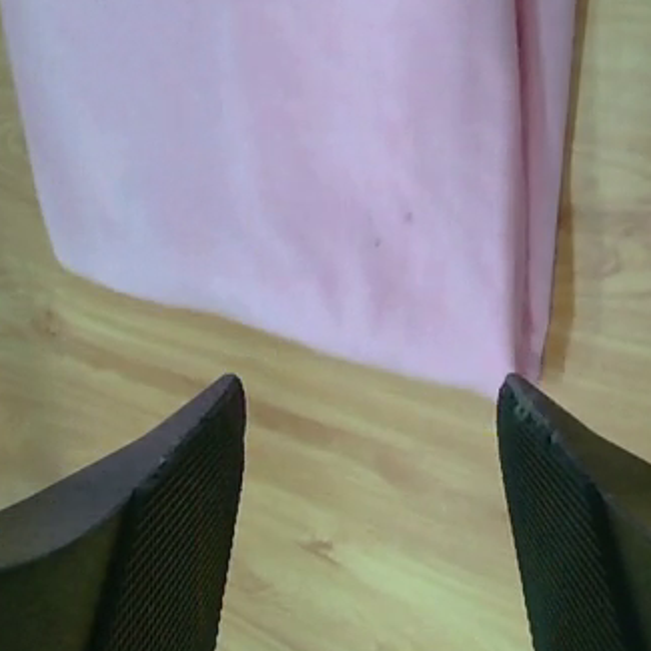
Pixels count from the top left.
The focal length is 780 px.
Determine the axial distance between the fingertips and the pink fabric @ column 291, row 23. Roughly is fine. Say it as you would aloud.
One hundred twenty-two millimetres

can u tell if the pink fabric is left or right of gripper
Left

